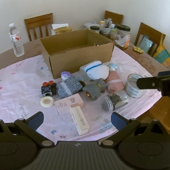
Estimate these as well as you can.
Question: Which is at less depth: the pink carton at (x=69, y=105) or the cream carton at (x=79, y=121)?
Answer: cream carton

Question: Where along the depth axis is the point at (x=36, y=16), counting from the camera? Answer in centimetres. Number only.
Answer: 98.9

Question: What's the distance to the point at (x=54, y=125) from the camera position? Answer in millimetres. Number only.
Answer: 260

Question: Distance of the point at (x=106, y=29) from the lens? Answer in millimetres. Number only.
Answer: 681

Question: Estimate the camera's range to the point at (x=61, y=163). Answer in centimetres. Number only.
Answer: 4.0

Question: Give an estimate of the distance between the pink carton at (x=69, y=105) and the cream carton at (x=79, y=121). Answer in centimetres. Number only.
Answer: 6.8

